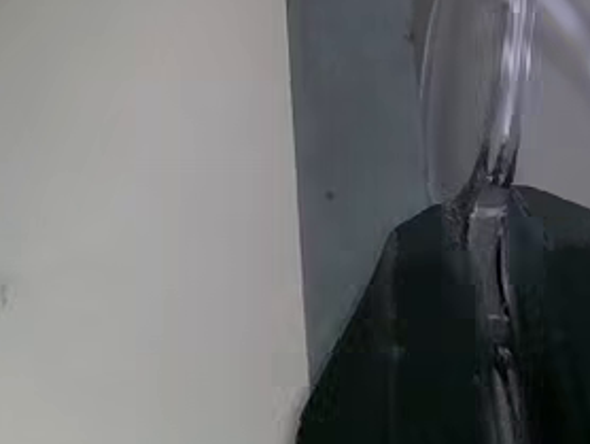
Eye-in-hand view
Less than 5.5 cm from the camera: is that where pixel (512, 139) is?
No

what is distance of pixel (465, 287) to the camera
About 7.4 cm from the camera.

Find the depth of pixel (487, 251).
Depth: 8.5 cm.

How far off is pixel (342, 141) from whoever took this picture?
It's roughly 10.6 cm from the lens.

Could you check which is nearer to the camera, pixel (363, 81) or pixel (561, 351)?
Pixel (561, 351) sits closer.

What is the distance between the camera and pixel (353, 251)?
Approximately 10.1 cm.

